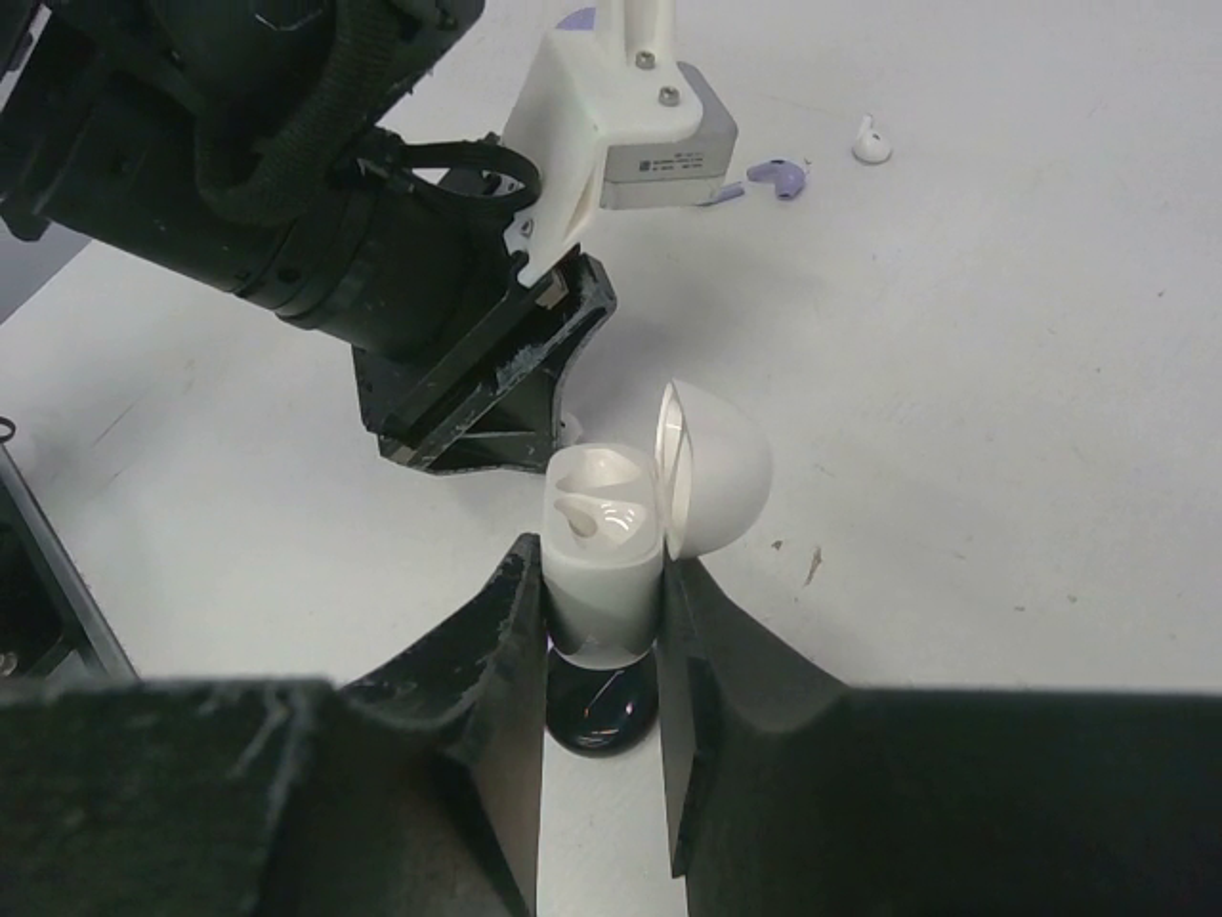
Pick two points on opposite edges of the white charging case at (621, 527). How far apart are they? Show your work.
True size ≈ 4.8 cm
Edges: (552, 612), (726, 401)
Size in pixels = √((726 - 552)² + (612 - 401)²) = 273 px
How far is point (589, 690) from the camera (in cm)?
26.7
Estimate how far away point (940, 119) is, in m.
0.364
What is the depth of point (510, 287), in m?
0.223
